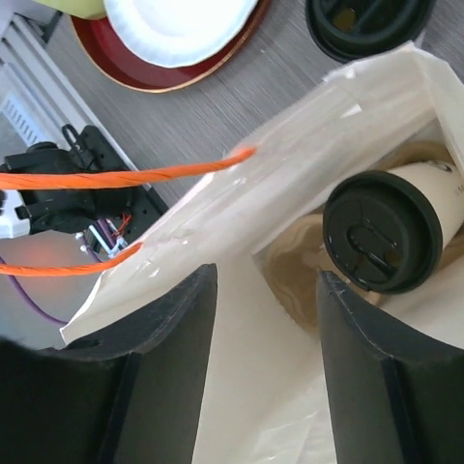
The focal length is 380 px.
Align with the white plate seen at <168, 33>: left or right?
left
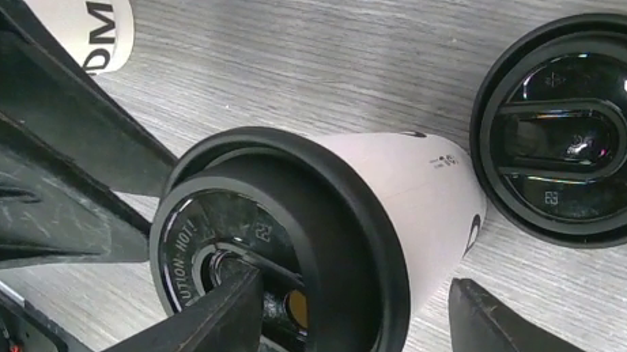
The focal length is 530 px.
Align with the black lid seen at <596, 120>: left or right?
right
